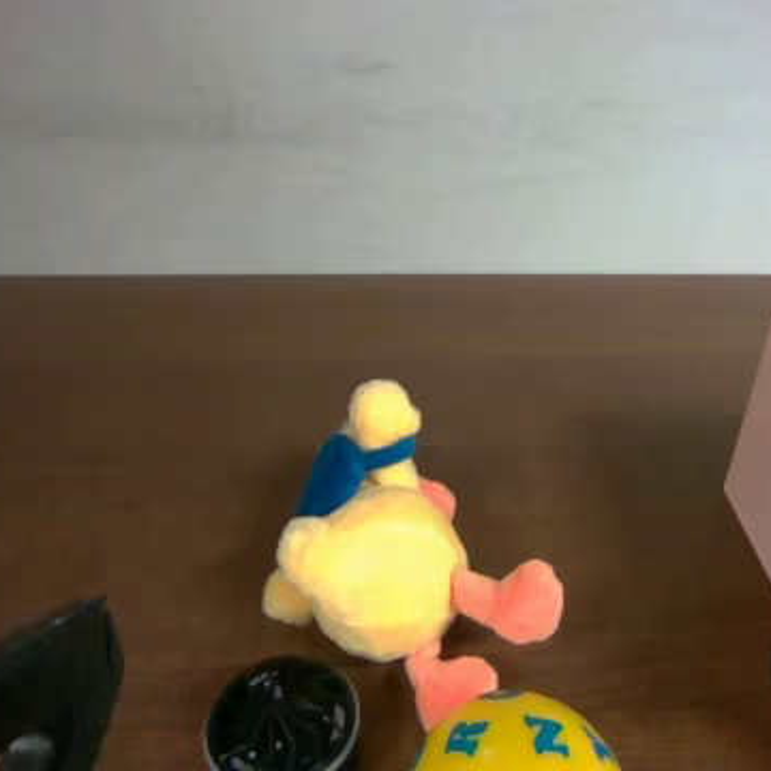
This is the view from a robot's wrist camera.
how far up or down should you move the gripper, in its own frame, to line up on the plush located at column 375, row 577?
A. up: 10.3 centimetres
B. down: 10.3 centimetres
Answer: B
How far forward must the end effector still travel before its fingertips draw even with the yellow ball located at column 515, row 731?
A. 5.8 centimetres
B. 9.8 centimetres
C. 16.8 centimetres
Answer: A
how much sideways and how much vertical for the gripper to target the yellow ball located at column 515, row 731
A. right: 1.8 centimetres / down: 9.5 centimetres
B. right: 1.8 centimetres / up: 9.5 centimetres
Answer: A
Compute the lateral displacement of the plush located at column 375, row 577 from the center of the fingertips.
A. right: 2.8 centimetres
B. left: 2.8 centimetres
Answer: B
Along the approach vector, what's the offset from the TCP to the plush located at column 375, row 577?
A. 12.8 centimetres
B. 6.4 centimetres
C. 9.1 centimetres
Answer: A
